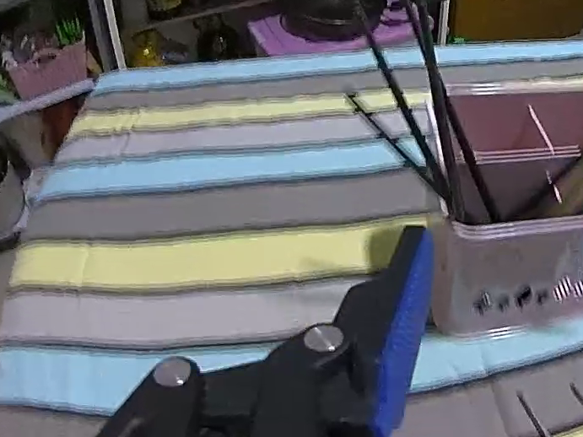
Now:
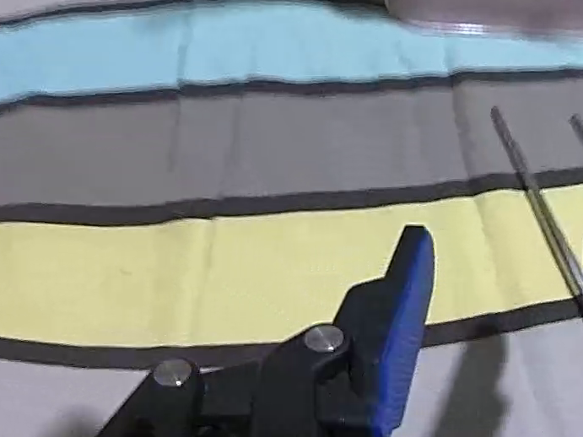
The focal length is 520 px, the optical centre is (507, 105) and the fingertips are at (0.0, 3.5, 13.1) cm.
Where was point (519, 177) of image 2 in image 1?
[540, 433]
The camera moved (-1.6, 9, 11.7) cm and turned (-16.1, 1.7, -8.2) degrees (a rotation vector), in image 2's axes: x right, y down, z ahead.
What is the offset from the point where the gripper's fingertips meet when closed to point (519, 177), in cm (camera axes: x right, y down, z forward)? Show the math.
In image 1: (540, 433)
Lens distortion: too large to triangulate
Depth by eye ≈ 19.8 cm
Right of the camera = (x − centre x) × depth ÷ focal length = (519 − 507) × 19.8 ÷ 520 = 0.5 cm
Down from the camera = (y − centre y) × depth ÷ focal length = (177 − 105) × 19.8 ÷ 520 = 2.7 cm
From the fingertips = (right, down, depth) − fingertips = (0.5, 2.7, 19.8) − (0.0, 3.5, 13.1) = (0.5, -0.8, 6.7) cm
Between the fingers? no
